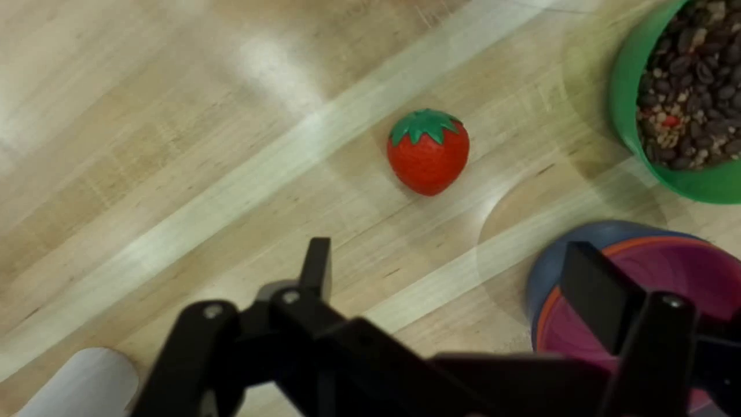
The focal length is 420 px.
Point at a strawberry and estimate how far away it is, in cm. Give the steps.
Position in the image: (428, 153)
Endpoints: (398, 178), (457, 119)
Apparent size = √((457 − 398)² + (178 − 119)²) = 83 px
Actual size ≈ 4.4 cm
Depth = focal length × actual size / apparent size = 420 × 4.4 / 83 = 22.3 cm
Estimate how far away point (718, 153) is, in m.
0.244
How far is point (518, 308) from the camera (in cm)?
30.1
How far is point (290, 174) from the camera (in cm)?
26.6
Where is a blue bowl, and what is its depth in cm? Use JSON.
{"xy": [550, 266], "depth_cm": 26.9}
